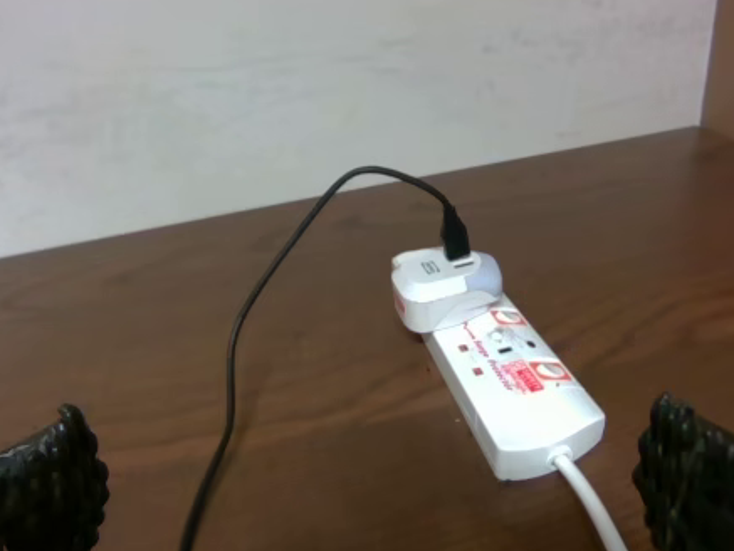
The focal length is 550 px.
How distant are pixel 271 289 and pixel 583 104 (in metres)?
0.434

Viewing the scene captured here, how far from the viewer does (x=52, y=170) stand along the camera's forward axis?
0.550 metres

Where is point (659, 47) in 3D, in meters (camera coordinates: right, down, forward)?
(0.336, -0.262, 0.621)

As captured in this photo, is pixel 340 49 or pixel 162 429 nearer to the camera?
pixel 162 429

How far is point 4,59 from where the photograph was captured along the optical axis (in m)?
0.494

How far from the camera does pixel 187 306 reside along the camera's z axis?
1.511 feet

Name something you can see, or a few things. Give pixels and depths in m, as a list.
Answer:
- charger [444, 289]: 0.342 m
- socket [503, 372]: 0.310 m

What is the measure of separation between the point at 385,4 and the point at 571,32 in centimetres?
21.2

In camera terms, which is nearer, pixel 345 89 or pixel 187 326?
pixel 187 326

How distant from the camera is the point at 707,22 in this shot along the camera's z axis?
61.7cm

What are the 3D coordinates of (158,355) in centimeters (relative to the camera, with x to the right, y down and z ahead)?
(-15.6, 6.0, 40.7)

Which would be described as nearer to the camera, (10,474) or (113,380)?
(10,474)

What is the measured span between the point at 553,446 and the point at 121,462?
0.802 ft

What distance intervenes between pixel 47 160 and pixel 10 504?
56.6 cm

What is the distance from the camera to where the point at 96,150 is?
55.0 cm

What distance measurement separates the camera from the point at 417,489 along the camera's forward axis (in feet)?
0.925

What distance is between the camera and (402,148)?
0.618 metres

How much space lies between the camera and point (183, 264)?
0.524 meters
